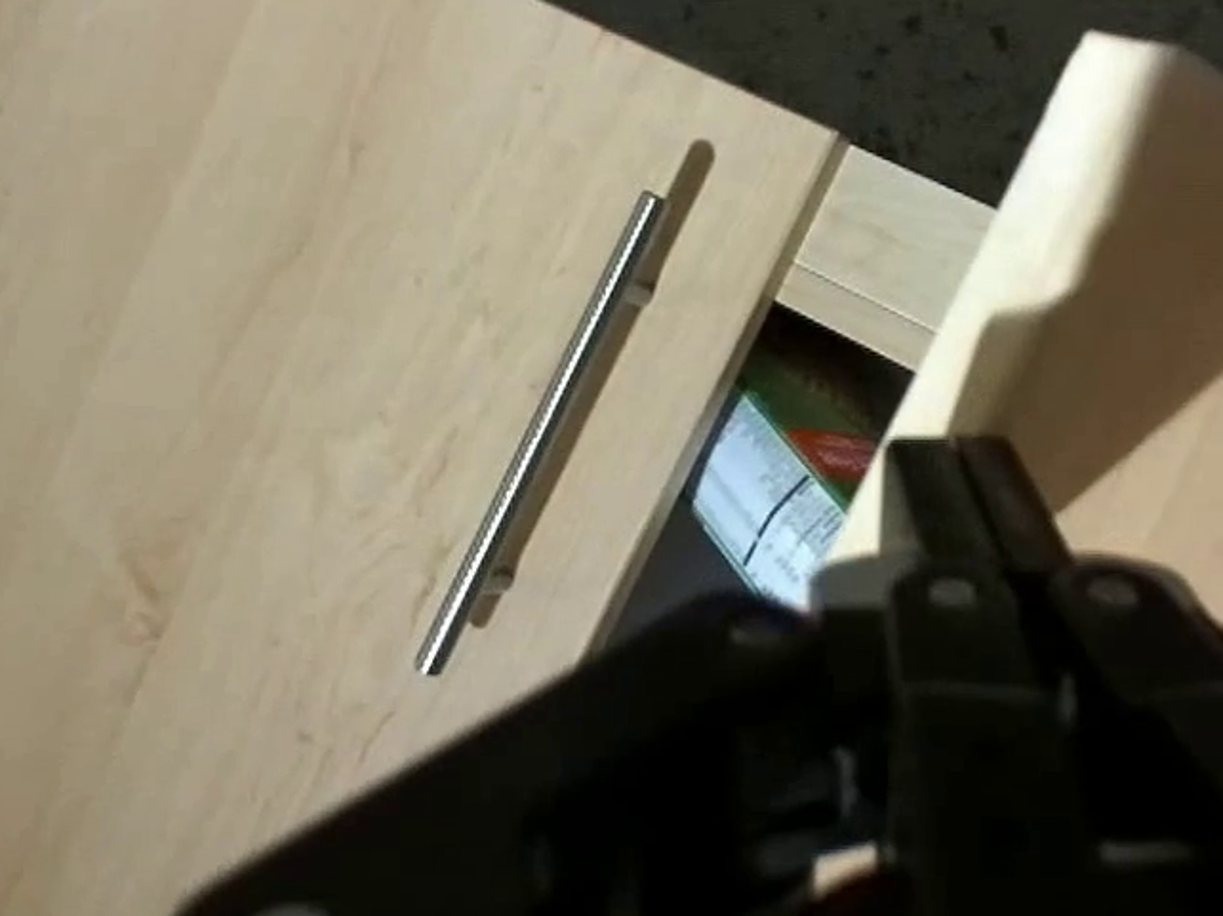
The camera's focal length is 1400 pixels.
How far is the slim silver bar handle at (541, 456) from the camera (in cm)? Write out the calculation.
Physical size: about 20.6 cm
Endpoints: (435, 675), (664, 204)
Size in pixels = sqrt((664 - 435)^2 + (675 - 204)^2) = 524 px
Distance = focal length * physical size / size in pixels = 1400 * 20.6 / 524 = 55.0 cm
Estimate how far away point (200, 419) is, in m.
0.605
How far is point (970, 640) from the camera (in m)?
0.118
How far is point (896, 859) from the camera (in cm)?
8.9
